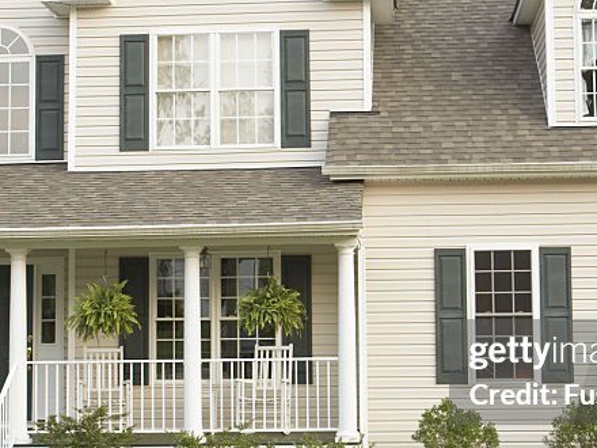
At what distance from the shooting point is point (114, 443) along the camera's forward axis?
1290cm

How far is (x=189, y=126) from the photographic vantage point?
1544 centimetres

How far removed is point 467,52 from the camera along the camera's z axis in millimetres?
16535

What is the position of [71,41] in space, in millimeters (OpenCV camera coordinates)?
(-3010, -2419, 15495)

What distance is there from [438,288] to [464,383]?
121cm

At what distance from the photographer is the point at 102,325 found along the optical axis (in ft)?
45.9

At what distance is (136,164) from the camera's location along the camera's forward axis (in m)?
15.4

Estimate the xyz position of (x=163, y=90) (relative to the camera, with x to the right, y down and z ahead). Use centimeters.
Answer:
(-178, -177, 1545)

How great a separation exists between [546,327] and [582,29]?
402cm

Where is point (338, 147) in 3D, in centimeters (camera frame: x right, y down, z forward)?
(50, -96, 1464)

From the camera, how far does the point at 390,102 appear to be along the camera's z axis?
15593 mm

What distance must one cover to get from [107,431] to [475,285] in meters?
4.83

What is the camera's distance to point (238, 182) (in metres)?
14.7

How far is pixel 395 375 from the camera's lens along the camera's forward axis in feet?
47.5

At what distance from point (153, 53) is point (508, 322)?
227 inches

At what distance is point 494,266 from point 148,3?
5700 millimetres

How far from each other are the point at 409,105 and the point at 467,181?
1485 millimetres

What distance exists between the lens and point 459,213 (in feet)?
48.1
